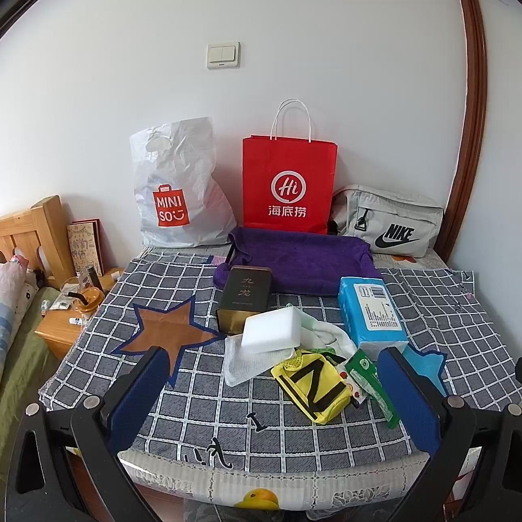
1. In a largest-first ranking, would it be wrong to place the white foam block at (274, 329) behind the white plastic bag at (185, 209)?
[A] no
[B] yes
A
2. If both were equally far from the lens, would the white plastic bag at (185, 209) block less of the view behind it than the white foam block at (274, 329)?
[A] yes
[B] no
B
